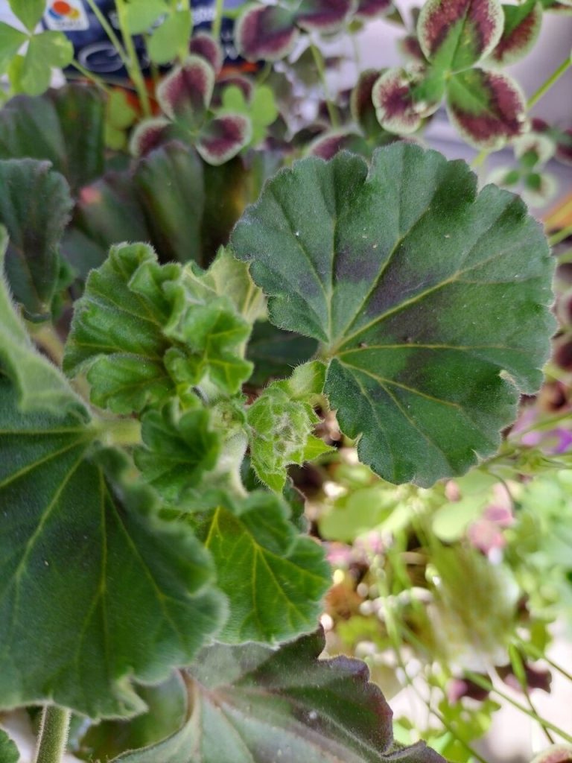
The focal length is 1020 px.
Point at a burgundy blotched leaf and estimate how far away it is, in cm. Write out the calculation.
Position in the image: (485, 107)
Edge pixels: (452, 76), (516, 135)
Apparent size = sqrt((516 - 452)^2 + (135 - 76)^2) = 87 px
Actual size: about 2.0 cm
Depth = focal length * actual size / apparent size = 1020 * 2.0 / 87 = 23.4 cm
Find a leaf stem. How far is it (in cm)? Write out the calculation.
Position in the image: (325, 85)
Edge pixels: (312, 40), (337, 127)
Apparent size = sqrt((337 - 312)^2 + (127 - 40)^2) = 91 px
Actual size: about 2.3 cm
Depth = focal length * actual size / apparent size = 1020 * 2.3 / 91 = 25.8 cm
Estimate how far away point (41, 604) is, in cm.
17.2
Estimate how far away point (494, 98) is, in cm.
22.7
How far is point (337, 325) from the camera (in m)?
0.199
